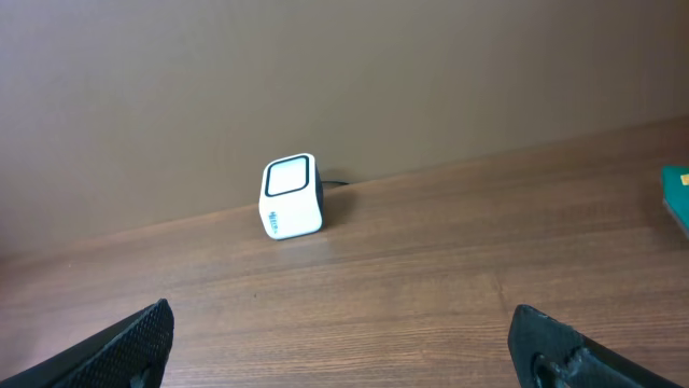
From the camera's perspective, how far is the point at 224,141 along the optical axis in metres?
0.639

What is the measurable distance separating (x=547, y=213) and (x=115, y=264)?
0.686 m

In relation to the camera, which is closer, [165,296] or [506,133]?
[165,296]

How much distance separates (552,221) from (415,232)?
15.9 centimetres

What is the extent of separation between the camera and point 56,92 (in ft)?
2.052

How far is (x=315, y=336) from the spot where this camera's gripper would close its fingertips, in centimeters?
27.1

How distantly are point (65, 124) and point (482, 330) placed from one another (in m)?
0.775

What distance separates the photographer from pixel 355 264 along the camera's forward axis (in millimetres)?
429

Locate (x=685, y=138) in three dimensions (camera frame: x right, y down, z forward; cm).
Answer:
(47.7, -7.5, 48.1)

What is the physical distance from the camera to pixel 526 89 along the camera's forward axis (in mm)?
550

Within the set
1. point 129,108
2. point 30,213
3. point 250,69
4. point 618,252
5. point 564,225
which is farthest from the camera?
point 30,213

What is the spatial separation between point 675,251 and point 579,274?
0.086 meters

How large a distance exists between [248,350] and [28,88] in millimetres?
650

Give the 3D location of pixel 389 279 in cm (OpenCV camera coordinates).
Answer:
(5.3, 9.7, 38.8)

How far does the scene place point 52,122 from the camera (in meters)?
0.654

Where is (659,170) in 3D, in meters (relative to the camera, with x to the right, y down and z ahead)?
(0.397, -0.027, 0.431)

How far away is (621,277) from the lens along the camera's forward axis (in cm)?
30.8

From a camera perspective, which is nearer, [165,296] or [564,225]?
[564,225]

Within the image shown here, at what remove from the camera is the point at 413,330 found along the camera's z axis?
0.318m

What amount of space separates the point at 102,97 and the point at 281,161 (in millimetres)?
352

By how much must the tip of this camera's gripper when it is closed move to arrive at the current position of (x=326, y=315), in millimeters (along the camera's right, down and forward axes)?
(-15, 93, 270)

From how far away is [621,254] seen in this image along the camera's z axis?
0.330 metres

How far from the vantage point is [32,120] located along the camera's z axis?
0.656 m

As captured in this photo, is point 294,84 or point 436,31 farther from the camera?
point 294,84

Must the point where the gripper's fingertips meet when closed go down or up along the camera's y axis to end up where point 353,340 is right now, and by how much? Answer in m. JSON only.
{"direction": "down", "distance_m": 0.103}

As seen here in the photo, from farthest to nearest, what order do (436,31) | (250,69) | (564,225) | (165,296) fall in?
(250,69), (436,31), (165,296), (564,225)

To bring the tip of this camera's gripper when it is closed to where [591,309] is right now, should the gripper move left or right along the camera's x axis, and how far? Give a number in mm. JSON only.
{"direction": "right", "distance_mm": 208}
